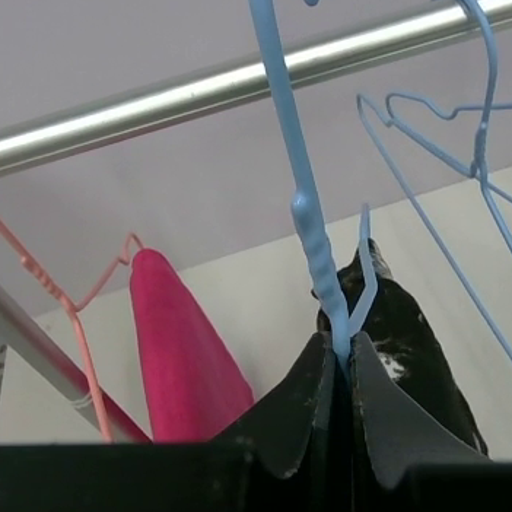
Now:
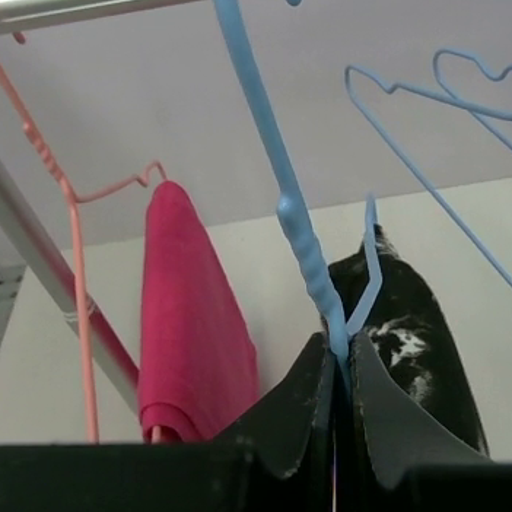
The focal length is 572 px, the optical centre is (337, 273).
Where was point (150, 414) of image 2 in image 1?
hidden
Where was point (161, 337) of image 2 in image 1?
[169, 412]
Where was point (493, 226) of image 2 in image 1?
[457, 232]
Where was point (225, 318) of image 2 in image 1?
[220, 371]
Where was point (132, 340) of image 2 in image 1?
[127, 396]
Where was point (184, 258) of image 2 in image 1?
[175, 327]
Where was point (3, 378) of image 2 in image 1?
hidden
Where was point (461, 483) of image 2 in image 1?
on the gripper
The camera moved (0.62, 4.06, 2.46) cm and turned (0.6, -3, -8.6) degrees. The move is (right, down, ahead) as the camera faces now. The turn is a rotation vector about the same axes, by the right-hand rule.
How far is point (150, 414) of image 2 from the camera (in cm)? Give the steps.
Match in image 1: hidden, so can't triangulate
Depth by eye ≈ 32.5 cm
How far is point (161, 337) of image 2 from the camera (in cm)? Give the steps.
Match in image 1: (169, 412)
Lens distortion: small
Corrected for the turn = (169, 412) rotated by (-0.6, 3, 8.6) degrees = (182, 392)
Parallax in y = 392 - 337 = 55 px
Pixels from centre = 392 - 273 = 119 px
Depth = (focal length * move down - pixels from centre * move ahead) / parallax = (572 * 4.06 - 119 * 2.46) / 55 = (2322.32 - 292.74) / 55 = 2029.58 / 55 = 36.9 cm
